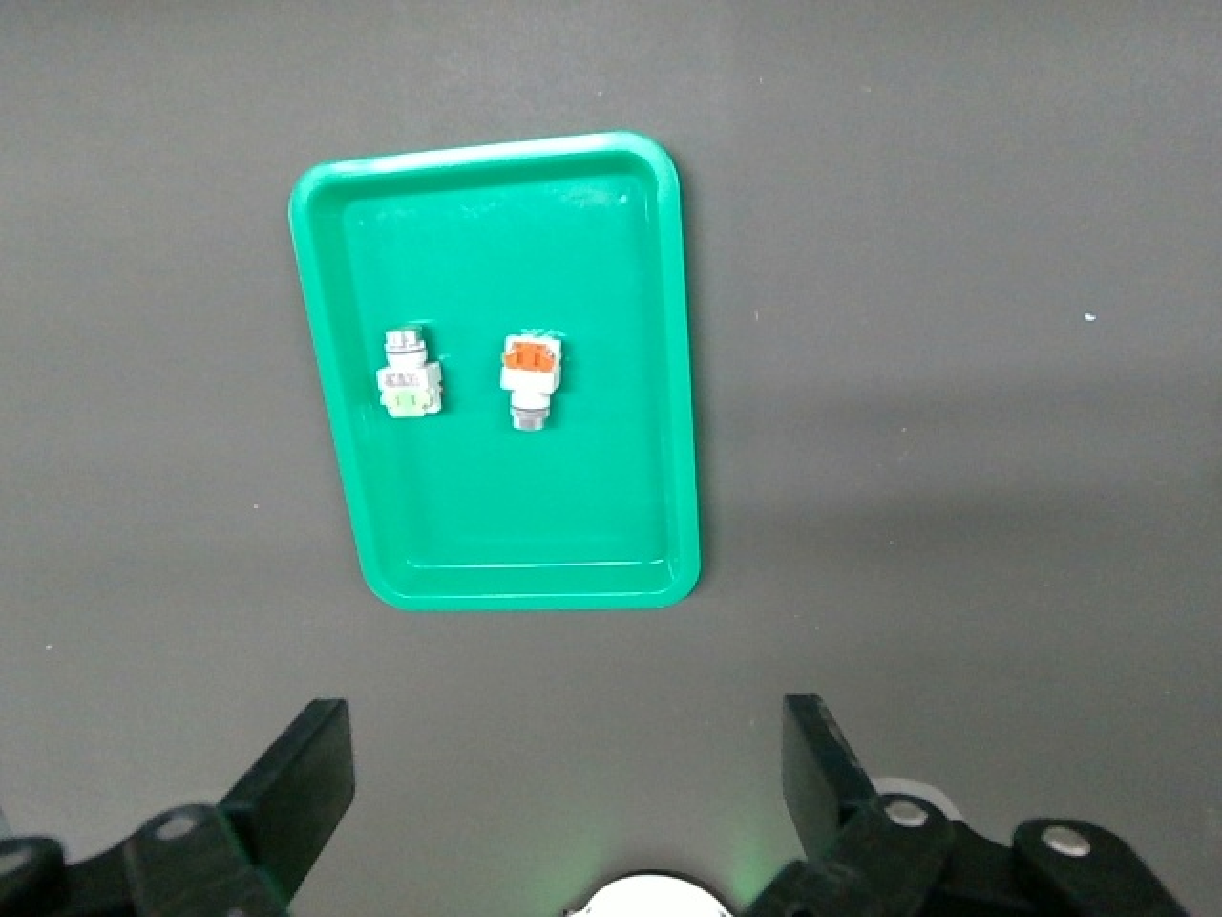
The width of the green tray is 10 inches.
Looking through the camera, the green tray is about 20 inches away.
